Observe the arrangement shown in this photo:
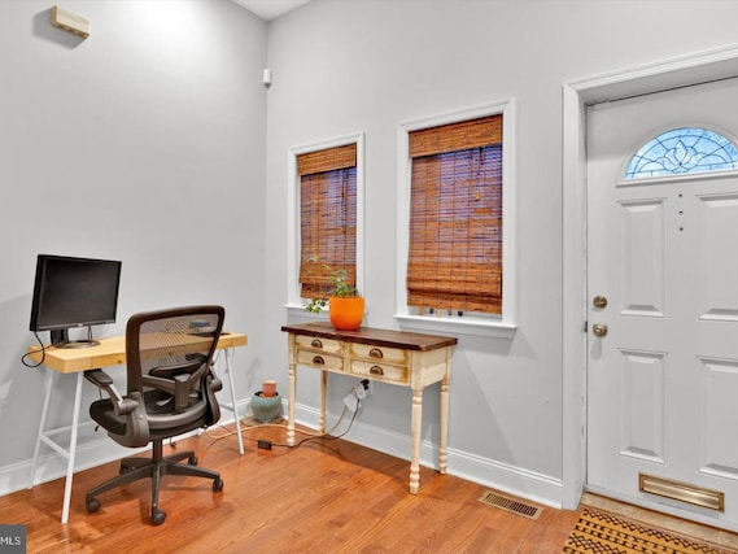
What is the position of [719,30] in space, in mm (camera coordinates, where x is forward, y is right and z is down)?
(2130, 1513, -1066)

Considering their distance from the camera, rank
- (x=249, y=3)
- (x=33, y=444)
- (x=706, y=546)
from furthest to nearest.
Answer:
(x=249, y=3) > (x=33, y=444) > (x=706, y=546)

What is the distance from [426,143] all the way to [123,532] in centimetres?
264

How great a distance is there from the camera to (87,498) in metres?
2.28

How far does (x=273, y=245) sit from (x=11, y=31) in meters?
2.09

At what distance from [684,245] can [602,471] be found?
123cm

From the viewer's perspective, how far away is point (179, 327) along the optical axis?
89.7 inches

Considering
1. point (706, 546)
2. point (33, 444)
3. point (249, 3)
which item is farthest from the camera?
point (249, 3)

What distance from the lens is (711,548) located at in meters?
2.14

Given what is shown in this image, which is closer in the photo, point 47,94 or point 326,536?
point 326,536

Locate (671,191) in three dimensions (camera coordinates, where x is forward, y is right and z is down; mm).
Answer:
(2386, 1468, -417)

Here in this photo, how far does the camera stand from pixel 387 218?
3192mm

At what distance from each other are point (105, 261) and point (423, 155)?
1.99 metres

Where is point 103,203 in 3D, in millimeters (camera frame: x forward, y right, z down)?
(2910, -1649, -459)

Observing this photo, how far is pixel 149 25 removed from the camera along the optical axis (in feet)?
10.3

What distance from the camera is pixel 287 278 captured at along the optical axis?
3785 millimetres

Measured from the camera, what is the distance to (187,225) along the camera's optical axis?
3374 millimetres

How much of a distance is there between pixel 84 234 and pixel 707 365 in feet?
11.2

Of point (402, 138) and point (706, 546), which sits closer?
point (706, 546)

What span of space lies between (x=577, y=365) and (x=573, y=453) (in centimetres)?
45

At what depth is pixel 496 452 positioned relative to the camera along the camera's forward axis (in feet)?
8.93

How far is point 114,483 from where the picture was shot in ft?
7.70

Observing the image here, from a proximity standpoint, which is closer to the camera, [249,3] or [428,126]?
[428,126]
